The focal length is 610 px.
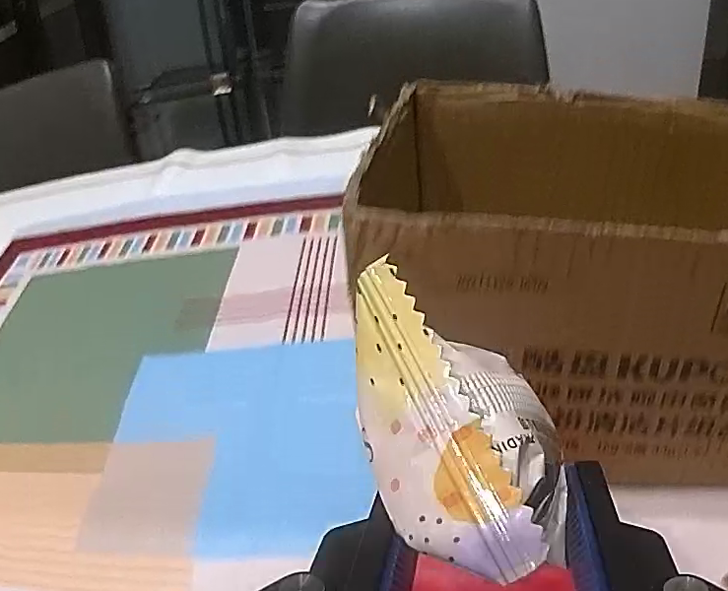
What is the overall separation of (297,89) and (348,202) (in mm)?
707

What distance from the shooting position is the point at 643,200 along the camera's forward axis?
0.321m

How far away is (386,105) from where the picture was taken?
0.848 m

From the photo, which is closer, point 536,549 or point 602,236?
point 536,549

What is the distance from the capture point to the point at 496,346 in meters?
0.228

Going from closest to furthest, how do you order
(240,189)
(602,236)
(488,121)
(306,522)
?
(602,236) < (306,522) < (488,121) < (240,189)

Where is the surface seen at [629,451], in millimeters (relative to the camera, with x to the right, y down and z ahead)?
(119, 71, 250)

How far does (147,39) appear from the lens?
4.671 ft

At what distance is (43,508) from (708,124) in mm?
441

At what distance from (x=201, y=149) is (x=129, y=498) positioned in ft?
4.710

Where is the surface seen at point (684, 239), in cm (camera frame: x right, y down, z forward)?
(10.4, -1.9, 17.9)

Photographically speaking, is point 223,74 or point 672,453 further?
point 223,74

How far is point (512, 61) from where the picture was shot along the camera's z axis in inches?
31.67

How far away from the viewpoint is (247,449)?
0.330m

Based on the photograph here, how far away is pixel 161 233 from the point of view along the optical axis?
54.2 centimetres

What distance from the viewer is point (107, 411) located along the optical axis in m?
0.371

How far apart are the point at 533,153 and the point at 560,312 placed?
0.144 m

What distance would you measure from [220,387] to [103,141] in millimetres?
521

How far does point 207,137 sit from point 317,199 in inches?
46.07

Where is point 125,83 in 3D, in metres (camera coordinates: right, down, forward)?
(-0.677, -0.575, 1.512)

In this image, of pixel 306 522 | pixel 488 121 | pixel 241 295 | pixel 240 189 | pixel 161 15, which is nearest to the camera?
pixel 306 522

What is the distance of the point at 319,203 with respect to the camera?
0.540 meters

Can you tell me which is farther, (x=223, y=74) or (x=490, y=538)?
(x=223, y=74)
